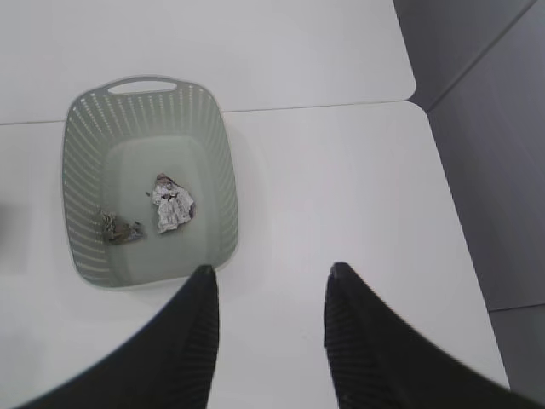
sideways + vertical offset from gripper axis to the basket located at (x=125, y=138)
left: 16.6 centimetres, down: 8.0 centimetres

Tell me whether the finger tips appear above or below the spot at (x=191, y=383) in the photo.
above

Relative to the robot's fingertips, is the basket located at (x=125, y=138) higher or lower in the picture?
higher

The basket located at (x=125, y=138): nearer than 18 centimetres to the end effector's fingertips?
no

